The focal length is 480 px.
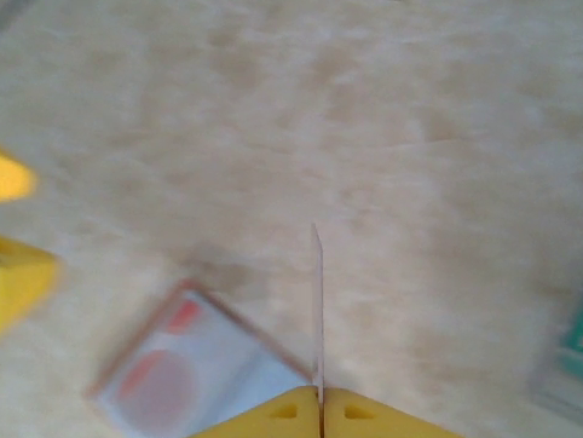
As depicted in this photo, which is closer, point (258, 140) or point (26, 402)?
point (26, 402)

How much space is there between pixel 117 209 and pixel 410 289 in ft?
0.85

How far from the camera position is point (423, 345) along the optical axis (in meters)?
0.28

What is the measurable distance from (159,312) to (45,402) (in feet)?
0.33

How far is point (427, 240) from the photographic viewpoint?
1.041 feet

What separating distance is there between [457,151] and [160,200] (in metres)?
0.24

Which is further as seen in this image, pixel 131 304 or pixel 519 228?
pixel 131 304

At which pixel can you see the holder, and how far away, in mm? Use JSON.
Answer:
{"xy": [183, 368], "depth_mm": 309}

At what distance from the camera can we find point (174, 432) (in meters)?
0.29

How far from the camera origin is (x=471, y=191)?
326mm

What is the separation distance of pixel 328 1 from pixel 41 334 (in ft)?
1.31

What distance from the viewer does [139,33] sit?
55.0cm

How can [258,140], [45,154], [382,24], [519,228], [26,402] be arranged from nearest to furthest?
1. [519,228]
2. [26,402]
3. [258,140]
4. [382,24]
5. [45,154]

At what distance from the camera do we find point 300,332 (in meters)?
0.31

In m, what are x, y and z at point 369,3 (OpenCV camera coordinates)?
(0.076, -0.209, 0.462)

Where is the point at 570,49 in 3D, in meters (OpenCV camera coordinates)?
(0.219, -0.134, 0.364)

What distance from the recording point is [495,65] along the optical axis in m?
0.38

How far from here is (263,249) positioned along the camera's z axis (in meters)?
0.35
